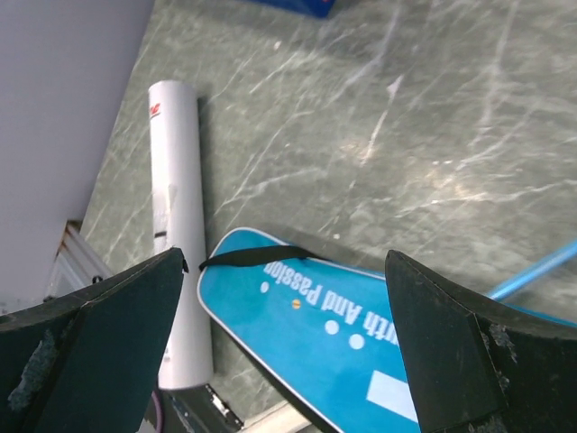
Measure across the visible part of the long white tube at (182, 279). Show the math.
True span ≈ 38.6 cm
Edges: (175, 82), (186, 387)
Span in the image = sqrt((186 - 175)^2 + (387 - 82)^2) = 305 px
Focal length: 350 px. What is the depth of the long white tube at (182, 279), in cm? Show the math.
Depth = focal length * true span / span in the image = 350 * 38.6 / 305 = 44.3 cm
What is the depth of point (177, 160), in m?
0.456
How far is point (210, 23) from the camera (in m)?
0.527
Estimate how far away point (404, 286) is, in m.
0.124
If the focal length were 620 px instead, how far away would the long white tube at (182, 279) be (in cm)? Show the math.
Depth = focal length * true span / span in the image = 620 * 38.6 / 305 = 78.5 cm
